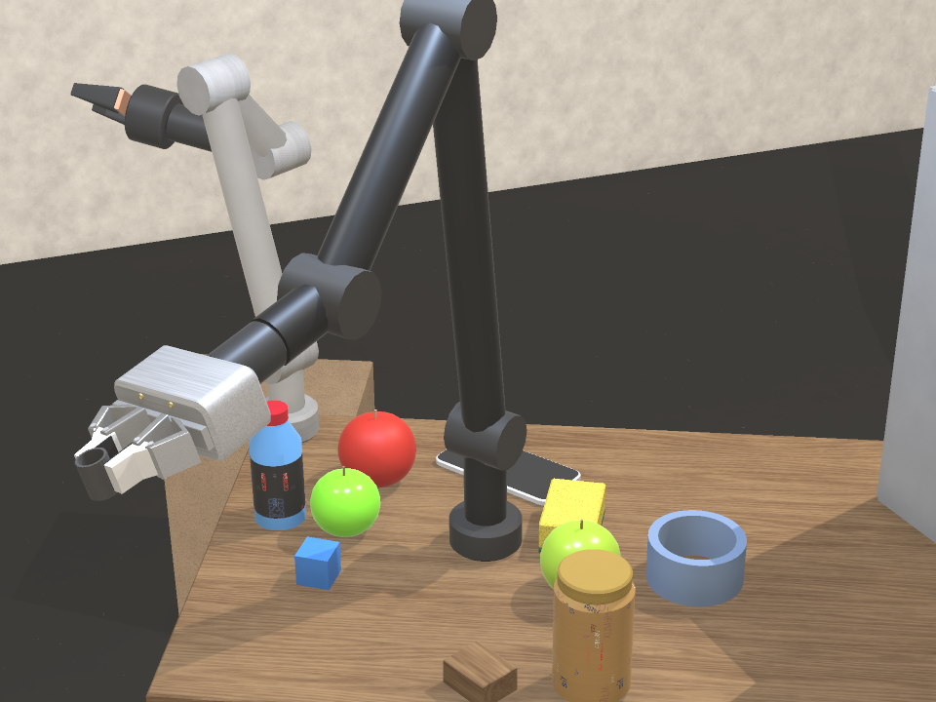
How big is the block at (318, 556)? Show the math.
True size ≈ 4.7 cm
Edge pixels: (313, 587), (321, 539)
Apparent size = sqrt((321 - 313)^2 + (587 - 539)^2) = 49 px
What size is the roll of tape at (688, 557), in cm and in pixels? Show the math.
True size ≈ 9.3 cm
Edge pixels: (646, 555), (744, 560)
Apparent size = sqrt((744 - 646)^2 + (560 - 555)^2) = 98 px
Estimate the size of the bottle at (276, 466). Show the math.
True size ≈ 13.9 cm
Edge pixels: (272, 400), (281, 530)
Apparent size = sqrt((281 - 272)^2 + (530 - 400)^2) = 130 px
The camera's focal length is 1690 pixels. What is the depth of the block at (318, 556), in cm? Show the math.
Depth = focal length * true size / apparent size = 1690 * 4.7 / 49 = 162.1 cm
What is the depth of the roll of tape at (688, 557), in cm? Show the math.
Depth = focal length * true size / apparent size = 1690 * 9.3 / 98 = 160.4 cm
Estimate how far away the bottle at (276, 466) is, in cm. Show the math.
Depth = focal length * true size / apparent size = 1690 * 13.9 / 130 = 180.7 cm
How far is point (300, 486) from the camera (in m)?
1.74
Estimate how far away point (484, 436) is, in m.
1.63
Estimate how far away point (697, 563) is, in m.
1.61
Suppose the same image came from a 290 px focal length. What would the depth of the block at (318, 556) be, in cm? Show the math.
Depth = focal length * true size / apparent size = 290 * 4.7 / 49 = 27.8 cm
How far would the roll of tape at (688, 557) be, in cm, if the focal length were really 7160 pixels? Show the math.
Depth = focal length * true size / apparent size = 7160 * 9.3 / 98 = 679.5 cm
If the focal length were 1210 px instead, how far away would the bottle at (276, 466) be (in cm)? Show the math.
Depth = focal length * true size / apparent size = 1210 * 13.9 / 130 = 129.4 cm
